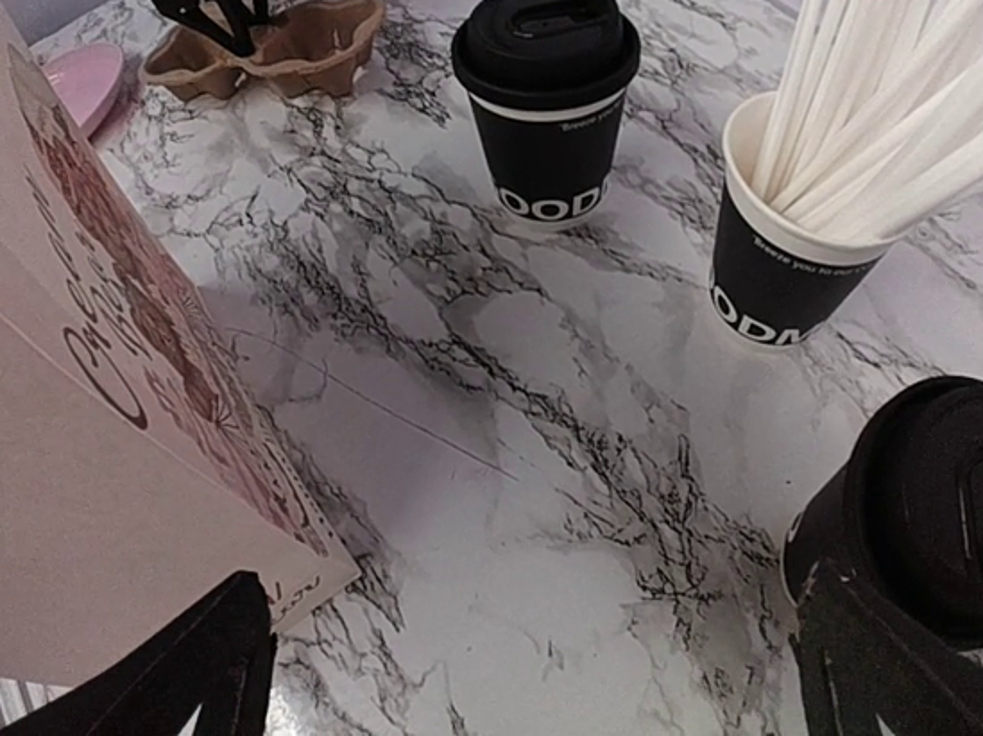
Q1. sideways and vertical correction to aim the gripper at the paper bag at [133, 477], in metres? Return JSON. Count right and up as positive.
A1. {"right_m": -0.088, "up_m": 0.004}

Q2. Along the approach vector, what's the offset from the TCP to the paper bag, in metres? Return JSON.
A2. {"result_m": 0.023}

